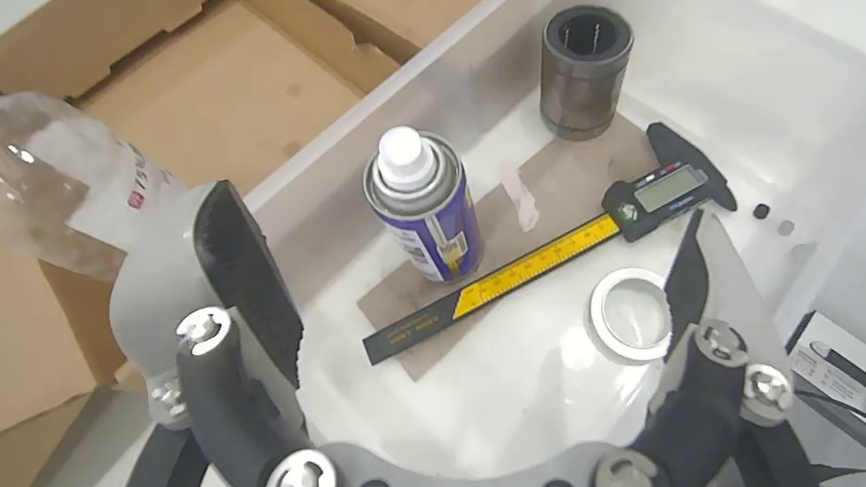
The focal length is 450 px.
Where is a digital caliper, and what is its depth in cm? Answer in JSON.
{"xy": [548, 255], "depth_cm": 25.8}
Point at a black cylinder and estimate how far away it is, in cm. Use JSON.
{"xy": [584, 71], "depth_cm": 24.5}
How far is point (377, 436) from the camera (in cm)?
23.2
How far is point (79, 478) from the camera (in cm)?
23.6
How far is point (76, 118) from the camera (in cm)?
18.7
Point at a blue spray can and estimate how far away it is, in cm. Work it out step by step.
Pixel: (423, 207)
Edge pixels: (389, 230), (466, 174)
Size in pixels = √((466 - 389)² + (230 - 174)²) = 95 px
Actual size ≈ 4.1 cm
Depth = focal length × actual size / size in pixels = 450 × 4.1 / 95 = 19.4 cm
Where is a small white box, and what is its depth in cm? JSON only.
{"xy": [865, 384], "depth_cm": 75.3}
